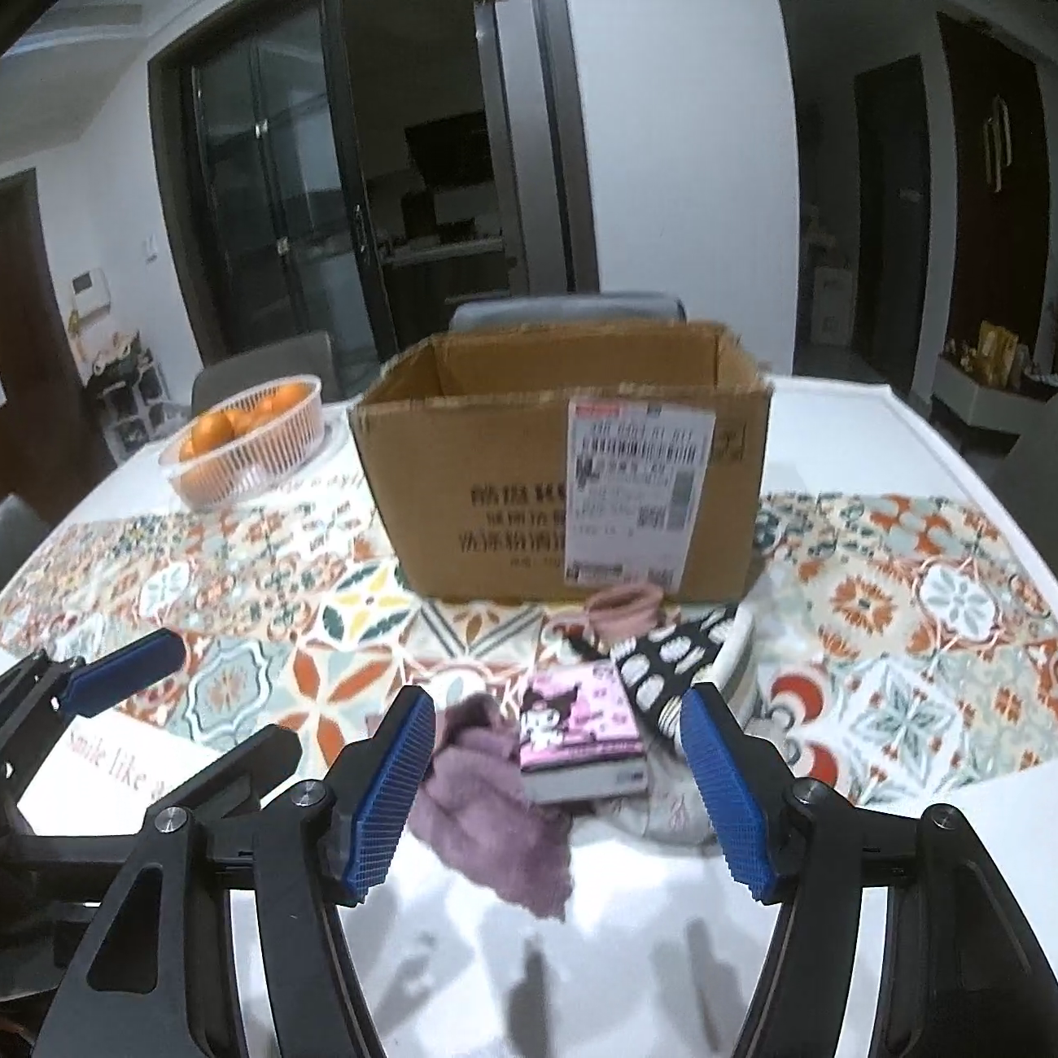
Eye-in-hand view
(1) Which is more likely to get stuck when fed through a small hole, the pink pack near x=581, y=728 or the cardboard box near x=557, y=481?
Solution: The cardboard box
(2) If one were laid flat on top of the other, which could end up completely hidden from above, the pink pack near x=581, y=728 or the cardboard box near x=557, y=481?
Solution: The pink pack
